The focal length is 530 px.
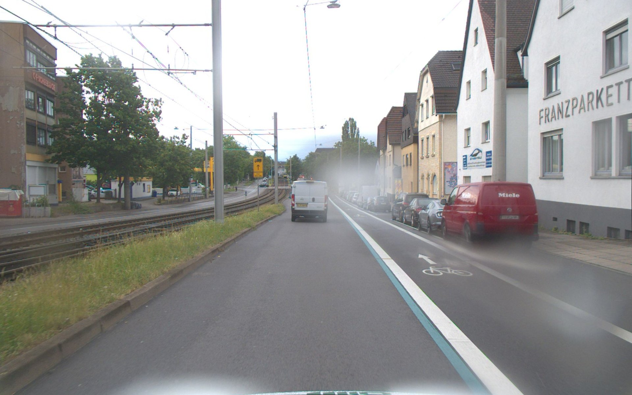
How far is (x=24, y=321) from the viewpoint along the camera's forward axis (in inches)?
214

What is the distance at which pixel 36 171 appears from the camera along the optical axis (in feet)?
166

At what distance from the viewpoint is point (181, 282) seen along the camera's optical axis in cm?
916

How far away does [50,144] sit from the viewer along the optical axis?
52.1 m

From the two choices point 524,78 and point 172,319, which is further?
point 524,78

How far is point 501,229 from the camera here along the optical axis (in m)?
15.1

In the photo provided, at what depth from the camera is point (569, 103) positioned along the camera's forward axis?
65.9 feet

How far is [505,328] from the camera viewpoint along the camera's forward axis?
6300 mm

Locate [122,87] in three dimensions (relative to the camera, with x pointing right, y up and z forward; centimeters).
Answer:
(-2000, 1030, 5359)

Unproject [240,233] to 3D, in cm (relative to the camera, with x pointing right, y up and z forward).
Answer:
(-287, -132, 1875)

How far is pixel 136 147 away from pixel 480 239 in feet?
144

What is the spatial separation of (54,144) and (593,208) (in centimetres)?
4892

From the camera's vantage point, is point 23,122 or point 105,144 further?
point 105,144

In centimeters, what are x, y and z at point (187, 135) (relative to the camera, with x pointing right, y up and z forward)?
(-1930, 811, 7695)

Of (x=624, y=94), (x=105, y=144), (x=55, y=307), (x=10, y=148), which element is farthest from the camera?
(x=105, y=144)

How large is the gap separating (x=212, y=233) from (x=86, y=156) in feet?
132

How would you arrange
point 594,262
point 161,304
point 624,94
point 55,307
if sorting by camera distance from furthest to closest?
point 624,94 > point 594,262 > point 161,304 > point 55,307

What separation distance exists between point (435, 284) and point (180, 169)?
236 feet

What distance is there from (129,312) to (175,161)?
233 feet

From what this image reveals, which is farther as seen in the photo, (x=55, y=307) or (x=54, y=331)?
(x=55, y=307)

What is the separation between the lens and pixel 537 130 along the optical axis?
76.7 ft

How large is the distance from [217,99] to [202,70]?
3.74 ft

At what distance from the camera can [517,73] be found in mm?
28104
